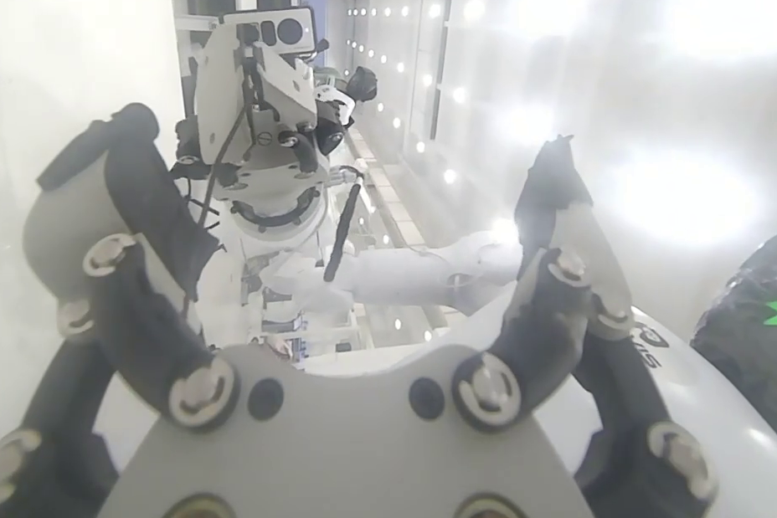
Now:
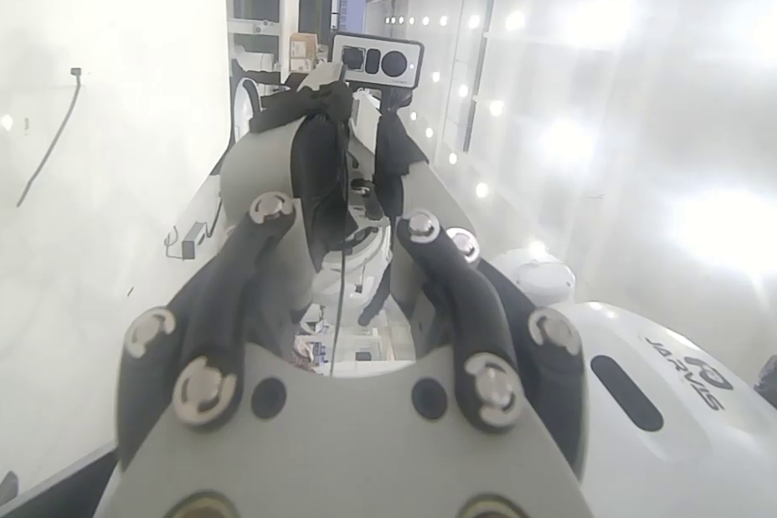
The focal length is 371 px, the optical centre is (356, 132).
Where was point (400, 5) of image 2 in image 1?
out of view
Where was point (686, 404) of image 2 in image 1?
hidden
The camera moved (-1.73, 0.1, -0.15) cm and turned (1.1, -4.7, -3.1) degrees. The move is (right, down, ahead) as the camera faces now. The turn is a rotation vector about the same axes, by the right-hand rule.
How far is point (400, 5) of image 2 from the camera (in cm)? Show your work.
Match in image 1: out of view, so can't triangulate
Depth ≈ 673.7 cm
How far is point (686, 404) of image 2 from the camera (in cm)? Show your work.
Match in image 1: hidden, so can't triangulate
Depth ≈ 31.4 cm
